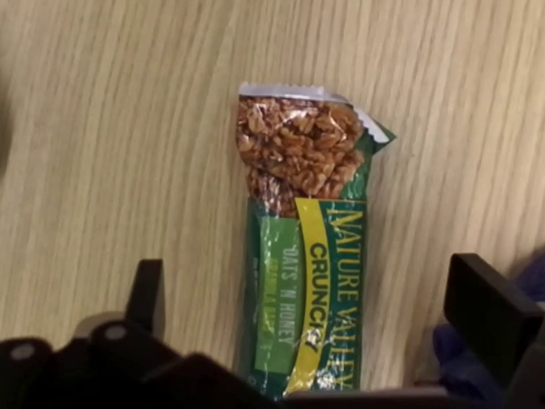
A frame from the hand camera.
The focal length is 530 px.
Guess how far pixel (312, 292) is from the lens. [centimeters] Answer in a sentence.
The distance from the camera to pixel (312, 292) is 17.8 cm.
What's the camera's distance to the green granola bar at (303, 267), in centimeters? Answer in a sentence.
Measured from the camera, the green granola bar at (303, 267) is 17.9 cm away.
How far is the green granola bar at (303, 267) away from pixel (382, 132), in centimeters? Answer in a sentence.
The green granola bar at (303, 267) and pixel (382, 132) sit about 5.1 cm from each other.
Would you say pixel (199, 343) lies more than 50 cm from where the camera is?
nope
